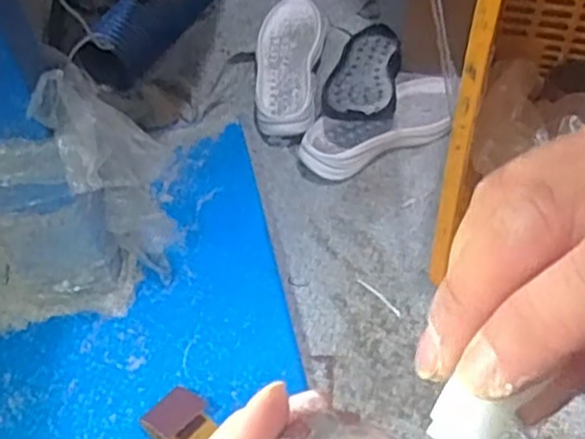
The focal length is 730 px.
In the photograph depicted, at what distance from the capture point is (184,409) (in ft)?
2.606

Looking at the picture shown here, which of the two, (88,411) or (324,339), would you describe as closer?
(88,411)

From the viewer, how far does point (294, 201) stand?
1044 mm

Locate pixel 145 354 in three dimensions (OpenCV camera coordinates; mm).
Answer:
(-173, 158, 859)

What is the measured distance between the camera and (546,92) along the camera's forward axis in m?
1.058

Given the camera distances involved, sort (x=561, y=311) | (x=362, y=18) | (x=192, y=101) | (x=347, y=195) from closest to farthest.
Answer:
(x=561, y=311)
(x=347, y=195)
(x=192, y=101)
(x=362, y=18)

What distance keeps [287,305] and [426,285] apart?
18.5 centimetres

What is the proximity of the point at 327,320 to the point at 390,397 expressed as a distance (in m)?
0.123

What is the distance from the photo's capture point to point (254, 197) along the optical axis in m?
1.022

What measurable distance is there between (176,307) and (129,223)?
0.406 ft

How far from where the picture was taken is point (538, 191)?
166 mm

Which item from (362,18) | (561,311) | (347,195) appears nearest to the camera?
(561,311)

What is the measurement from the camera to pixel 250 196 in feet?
3.345

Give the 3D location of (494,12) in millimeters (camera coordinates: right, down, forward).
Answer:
(165, -170, 603)

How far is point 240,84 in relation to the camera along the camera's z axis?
1198 millimetres

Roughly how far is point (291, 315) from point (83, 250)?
0.861 feet

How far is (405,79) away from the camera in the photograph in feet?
3.773

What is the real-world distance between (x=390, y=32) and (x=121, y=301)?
2.096 feet

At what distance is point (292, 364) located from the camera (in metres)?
0.849

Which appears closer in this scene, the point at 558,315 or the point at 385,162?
the point at 558,315

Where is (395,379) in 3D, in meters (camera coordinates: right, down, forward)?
(0.121, 0.189, 0.874)

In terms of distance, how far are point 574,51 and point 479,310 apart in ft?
3.338
